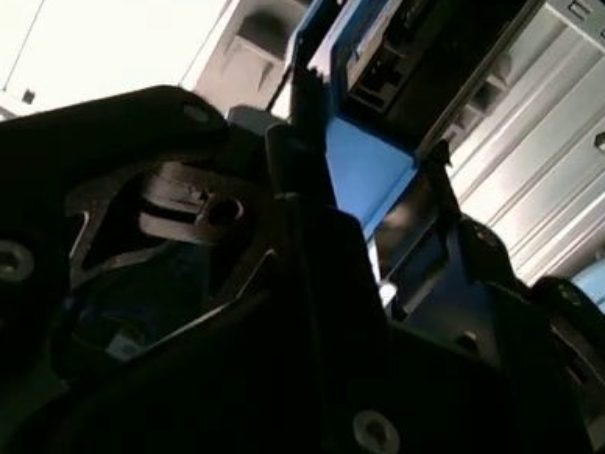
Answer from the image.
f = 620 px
How far apart are point (473,31) and point (231,105) in real space, point to point?
Answer: about 15.1 inches
Find the real distance, not the image one, between point (538,167) and point (33,24).
Answer: about 17.0 inches
Which one is closer up, point (231,105) or point (454,284)?
Answer: point (454,284)
Assess if point (473,31) is at a larger distance from the camera than point (33,24).
Answer: no
